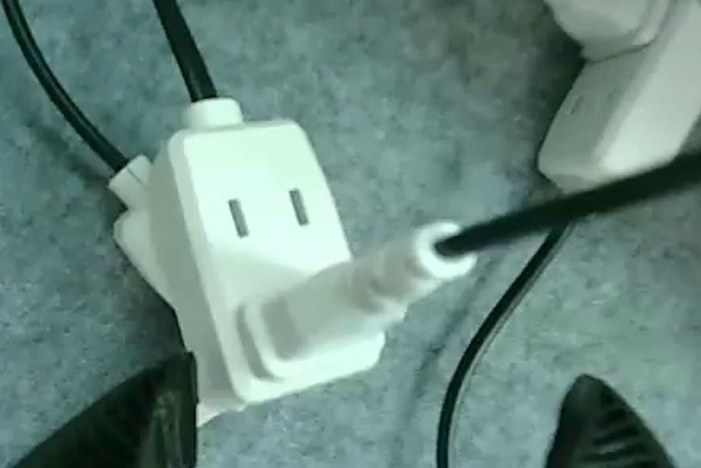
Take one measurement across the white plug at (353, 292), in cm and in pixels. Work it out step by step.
True size ≈ 1.4 cm
Opposite edges: (341, 263), (373, 336)
Size in pixels = √((373 - 341)² + (336 - 263)²) = 80 px
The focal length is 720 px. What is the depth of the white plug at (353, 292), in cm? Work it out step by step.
Depth = focal length × true size / size in pixels = 720 × 1.4 / 80 = 12.6 cm
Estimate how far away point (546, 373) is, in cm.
21.0
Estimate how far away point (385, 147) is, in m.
0.188
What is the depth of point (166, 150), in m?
0.143
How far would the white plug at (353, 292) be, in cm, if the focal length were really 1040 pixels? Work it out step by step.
Depth = focal length × true size / size in pixels = 1040 × 1.4 / 80 = 18.2 cm
